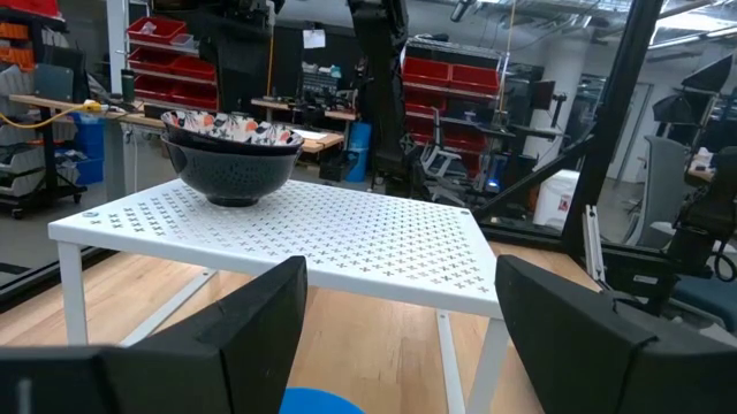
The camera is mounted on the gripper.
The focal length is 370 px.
farther of pixel (x=42, y=240) and pixel (x=489, y=32) ... Pixel (x=489, y=32)
Euclidean distance pixel (x=91, y=125) to pixel (x=400, y=369) ... 3.20 m
nearer item, pixel (x=400, y=369) vs pixel (x=51, y=146) ... Pixel (x=400, y=369)
pixel (x=402, y=190) distance from lens ... 0.75 m
line length pixel (x=489, y=32) to pixel (x=402, y=190) ... 3.33 m
